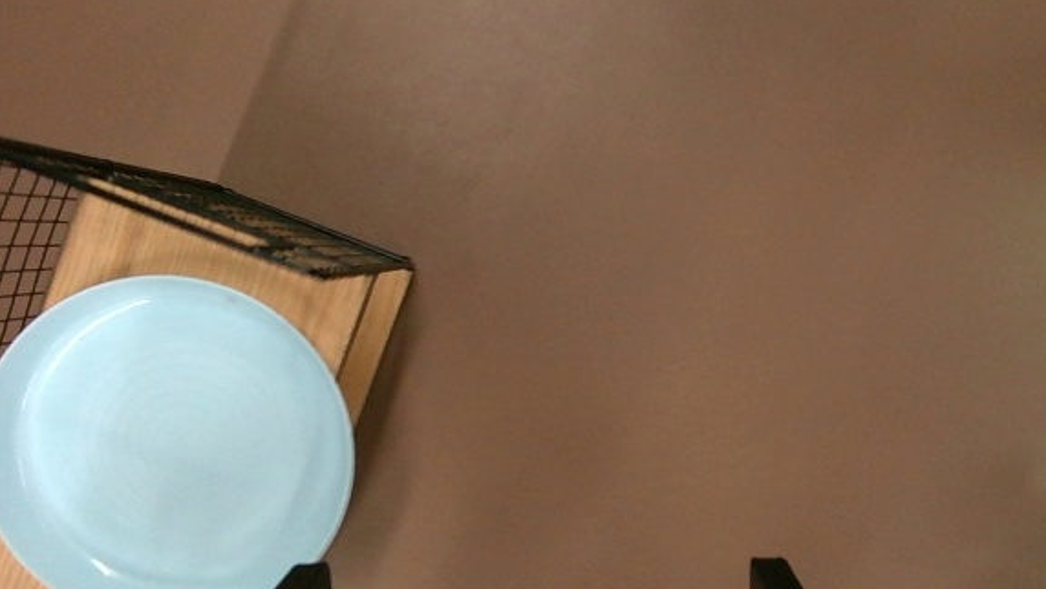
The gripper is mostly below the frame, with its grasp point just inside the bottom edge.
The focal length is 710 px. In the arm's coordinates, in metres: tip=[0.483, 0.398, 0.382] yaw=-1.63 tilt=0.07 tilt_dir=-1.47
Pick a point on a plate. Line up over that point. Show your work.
Plate: at (163, 449)
Going straight down, the gripper lands at: (536, 338)
Error right in the picture ≈ -0.201 m
Error up in the picture ≈ -0.032 m
Picture right, in the arm's axes = (cos(yaw), sin(yaw)) = (cos(-1.63), sin(-1.63)) = (-0.059, -0.998)
Picture up, in the arm's axes = (-sin(yaw), cos(yaw)) = (0.998, -0.059)
Move = error right * picture right + error up * picture up = -0.201 * (-0.059, -0.998) + (-0.032) * (0.998, -0.059) = (-0.020, 0.202) m
Target = tip + move = (0.483, 0.398) + (-0.020, 0.202) = (0.463, 0.600) m
Distance to move = sqrt((-0.020)^2 + 0.202^2) = 0.203 m
Lined up already (within 0.02 m)? 0.203 >= 0.02, so no
